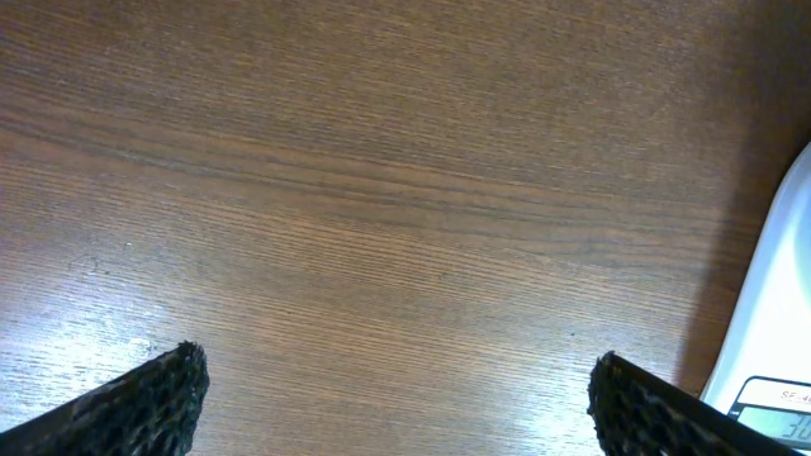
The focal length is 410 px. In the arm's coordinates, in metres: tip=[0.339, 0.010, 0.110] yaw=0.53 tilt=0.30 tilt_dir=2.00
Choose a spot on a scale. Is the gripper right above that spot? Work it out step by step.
Scale: at (758, 385)
Spot straight below the gripper: (397, 258)
Offset right in the image ≈ 0.189 m
Offset up in the image ≈ -0.063 m
Image right, in the arm's axes = (cos(yaw), sin(yaw)) = (cos(0.53), sin(0.53)) = (0.863, 0.506)
Image up, in the arm's axes = (-sin(yaw), cos(yaw)) = (-0.506, 0.863)
Move = offset right * image right + offset up * image up = 0.189 * (0.863, 0.506) + (-0.063) * (-0.506, 0.863) = (0.195, 0.041) m
Goal = tip + move = (0.339, 0.010) + (0.195, 0.041) = (0.534, 0.051) m
Distance to move = sqrt(0.195^2 + 0.041^2) = 0.199 m
Lined up (within 0.02 m)? 0.199 >= 0.02, so no
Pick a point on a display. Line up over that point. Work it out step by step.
Display: at (781, 424)
Spot straight below the gripper: (397, 258)
Offset right in the image ≈ 0.208 m
Offset up in the image ≈ -0.088 m
Image right, in the arm's axes = (cos(yaw), sin(yaw)) = (cos(0.53), sin(0.53)) = (0.863, 0.506)
Image up, in the arm's axes = (-sin(yaw), cos(yaw)) = (-0.506, 0.863)
Move = offset right * image right + offset up * image up = 0.208 * (0.863, 0.506) + (-0.088) * (-0.506, 0.863) = (0.224, 0.029) m
Goal = tip + move = (0.339, 0.010) + (0.224, 0.029) = (0.563, 0.039) m
Distance to move = sqrt(0.224^2 + 0.029^2) = 0.226 m
Lined up to begin with (within 0.02 m)? 0.226 >= 0.02, so no
